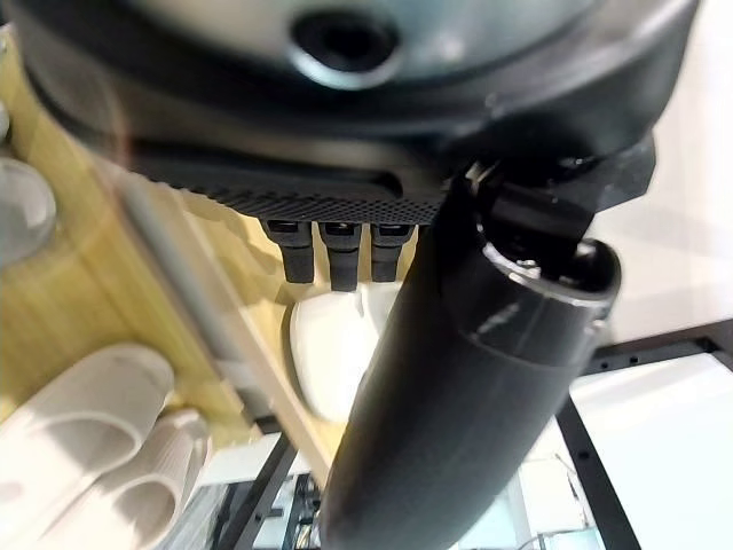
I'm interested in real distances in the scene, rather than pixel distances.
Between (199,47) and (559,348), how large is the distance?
2.45 inches

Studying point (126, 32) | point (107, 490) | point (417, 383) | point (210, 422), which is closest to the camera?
point (126, 32)

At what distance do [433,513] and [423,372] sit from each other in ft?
0.118

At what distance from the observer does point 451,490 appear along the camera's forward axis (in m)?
0.071

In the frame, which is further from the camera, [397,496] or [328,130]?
[397,496]

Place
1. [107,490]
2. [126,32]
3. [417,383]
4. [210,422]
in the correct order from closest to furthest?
[126,32], [417,383], [107,490], [210,422]

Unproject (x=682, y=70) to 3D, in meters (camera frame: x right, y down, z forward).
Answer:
(0.257, -0.188, 0.298)

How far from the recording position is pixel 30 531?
279 mm

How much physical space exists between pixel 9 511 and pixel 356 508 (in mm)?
373

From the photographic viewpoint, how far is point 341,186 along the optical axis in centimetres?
6.0

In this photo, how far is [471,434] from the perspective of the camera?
6.3cm

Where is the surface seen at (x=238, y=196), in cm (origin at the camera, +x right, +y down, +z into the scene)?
(-3.0, -1.9, 7.2)

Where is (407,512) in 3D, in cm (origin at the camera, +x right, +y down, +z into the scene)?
(0.5, 4.9, 7.6)

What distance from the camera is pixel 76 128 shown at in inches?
2.08

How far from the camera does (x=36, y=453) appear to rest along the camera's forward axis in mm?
298

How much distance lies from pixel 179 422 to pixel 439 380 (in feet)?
1.475

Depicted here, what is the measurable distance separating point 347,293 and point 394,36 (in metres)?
0.147

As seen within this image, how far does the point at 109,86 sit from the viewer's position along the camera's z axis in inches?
1.73

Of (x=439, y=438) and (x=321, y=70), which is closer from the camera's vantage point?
(x=321, y=70)

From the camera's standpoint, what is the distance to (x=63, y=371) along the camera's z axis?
345mm

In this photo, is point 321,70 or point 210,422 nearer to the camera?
point 321,70

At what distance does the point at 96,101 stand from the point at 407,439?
0.072 m

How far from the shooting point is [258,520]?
1.145ft
